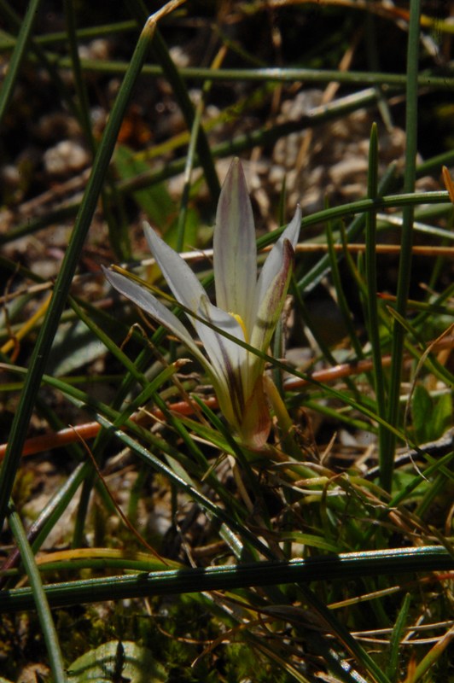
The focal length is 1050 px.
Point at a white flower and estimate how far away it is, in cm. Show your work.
Location: (232, 305)
Edge pixels: (232, 161), (242, 440)
Size in the image = √((242 − 232)² + (440 − 161)²) = 279 px
Real size ≈ 2.7 cm
Distance from the camera = focal length × real size ÷ size in the image = 1050 × 2.7 ÷ 279 = 10.2 cm
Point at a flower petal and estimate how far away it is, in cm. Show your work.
Location: (235, 246)
Edge pixels: (234, 159), (246, 328)
Size in the image = √((246 − 234)² + (328 − 159)²) = 169 px
Real size ≈ 1.6 cm
Distance from the camera = focal length × real size ÷ size in the image = 1050 × 1.6 ÷ 169 = 9.9 cm
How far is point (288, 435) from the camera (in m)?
0.11
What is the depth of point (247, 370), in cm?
10.2
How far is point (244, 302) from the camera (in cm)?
10.2
